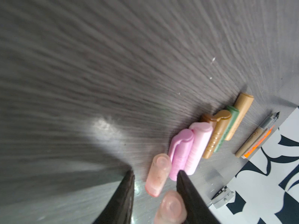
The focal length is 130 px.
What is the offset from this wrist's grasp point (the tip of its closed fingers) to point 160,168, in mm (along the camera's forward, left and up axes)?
(0, -5, 7)

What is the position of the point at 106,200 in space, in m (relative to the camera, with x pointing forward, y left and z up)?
(0.103, 0.034, -0.065)

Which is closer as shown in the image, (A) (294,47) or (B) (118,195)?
(B) (118,195)

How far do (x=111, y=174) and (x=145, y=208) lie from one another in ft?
0.359

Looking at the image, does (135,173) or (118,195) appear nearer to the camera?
(118,195)

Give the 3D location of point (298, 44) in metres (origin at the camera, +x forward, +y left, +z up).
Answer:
(0.137, -0.176, 0.075)

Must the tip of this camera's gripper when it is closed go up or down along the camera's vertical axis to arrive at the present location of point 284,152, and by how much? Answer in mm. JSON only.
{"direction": "down", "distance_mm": 129}

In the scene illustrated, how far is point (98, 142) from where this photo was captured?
67 millimetres

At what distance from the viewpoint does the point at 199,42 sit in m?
0.064

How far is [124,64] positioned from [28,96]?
0.109ft

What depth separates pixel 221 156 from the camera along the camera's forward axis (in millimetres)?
236

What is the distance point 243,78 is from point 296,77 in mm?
226

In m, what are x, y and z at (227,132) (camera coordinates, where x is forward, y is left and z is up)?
(0.130, -0.083, -0.020)

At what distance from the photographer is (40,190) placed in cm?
6.5

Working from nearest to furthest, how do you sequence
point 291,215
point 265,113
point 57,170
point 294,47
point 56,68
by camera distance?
point 56,68, point 57,170, point 294,47, point 265,113, point 291,215

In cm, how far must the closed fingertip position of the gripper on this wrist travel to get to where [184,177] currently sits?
2.4

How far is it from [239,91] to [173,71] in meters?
0.097

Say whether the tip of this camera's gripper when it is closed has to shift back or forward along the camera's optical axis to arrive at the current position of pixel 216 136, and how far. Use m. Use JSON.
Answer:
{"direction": "forward", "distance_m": 0.027}

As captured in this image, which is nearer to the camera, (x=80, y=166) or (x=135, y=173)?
(x=80, y=166)

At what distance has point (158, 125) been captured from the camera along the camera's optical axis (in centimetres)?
8.5

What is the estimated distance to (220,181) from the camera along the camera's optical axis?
16.76 inches

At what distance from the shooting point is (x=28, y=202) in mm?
66

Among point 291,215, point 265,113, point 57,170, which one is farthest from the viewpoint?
point 291,215

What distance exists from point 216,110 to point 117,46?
0.107 meters

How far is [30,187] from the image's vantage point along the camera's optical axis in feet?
0.202

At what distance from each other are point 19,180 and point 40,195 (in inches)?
0.60

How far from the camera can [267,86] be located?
0.160 meters
